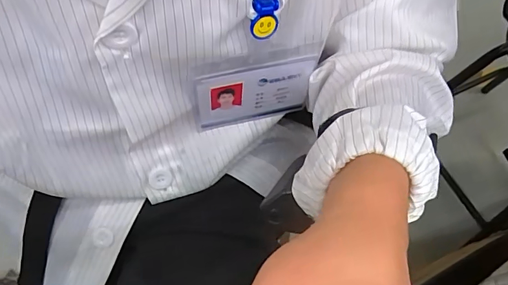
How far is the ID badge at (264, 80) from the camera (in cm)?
31.5
